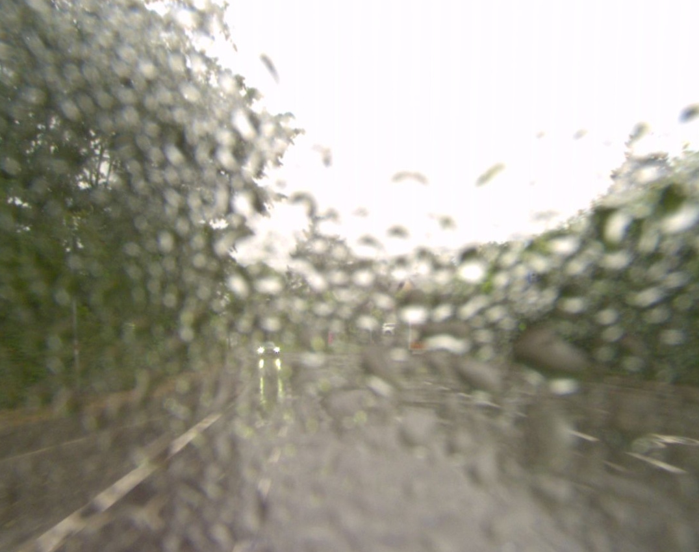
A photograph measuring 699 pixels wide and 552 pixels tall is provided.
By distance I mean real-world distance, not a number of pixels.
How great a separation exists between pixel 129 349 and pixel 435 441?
386 inches

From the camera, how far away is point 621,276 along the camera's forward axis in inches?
594

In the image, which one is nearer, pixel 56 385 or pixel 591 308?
pixel 56 385

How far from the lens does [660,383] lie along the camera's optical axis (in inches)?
554

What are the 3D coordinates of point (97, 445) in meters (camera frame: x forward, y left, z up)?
(8.83, 3.97, -2.65)

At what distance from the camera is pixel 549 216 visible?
65.9 feet

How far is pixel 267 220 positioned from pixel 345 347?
39005mm

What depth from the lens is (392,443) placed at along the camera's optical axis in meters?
8.42

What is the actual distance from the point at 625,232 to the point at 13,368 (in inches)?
546

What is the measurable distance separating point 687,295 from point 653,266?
1.29m

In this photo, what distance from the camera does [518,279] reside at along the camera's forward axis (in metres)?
22.2

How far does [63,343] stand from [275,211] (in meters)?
9.15

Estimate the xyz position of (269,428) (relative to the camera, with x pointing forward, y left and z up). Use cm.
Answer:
(1058, 151, -282)

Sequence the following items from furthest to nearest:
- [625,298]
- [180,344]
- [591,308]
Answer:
[180,344] > [591,308] > [625,298]

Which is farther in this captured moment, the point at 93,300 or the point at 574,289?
the point at 574,289

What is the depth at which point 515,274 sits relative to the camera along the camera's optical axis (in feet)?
73.7

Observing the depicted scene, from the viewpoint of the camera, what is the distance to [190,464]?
24.8 ft

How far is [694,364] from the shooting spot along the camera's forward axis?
1260cm

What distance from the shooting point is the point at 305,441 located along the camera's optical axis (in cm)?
907

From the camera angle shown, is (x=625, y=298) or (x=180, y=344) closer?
(x=625, y=298)

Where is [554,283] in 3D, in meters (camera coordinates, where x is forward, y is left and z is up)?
(18.50, -6.20, -0.31)

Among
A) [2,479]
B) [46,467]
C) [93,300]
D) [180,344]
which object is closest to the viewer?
[2,479]

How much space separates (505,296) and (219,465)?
1751cm
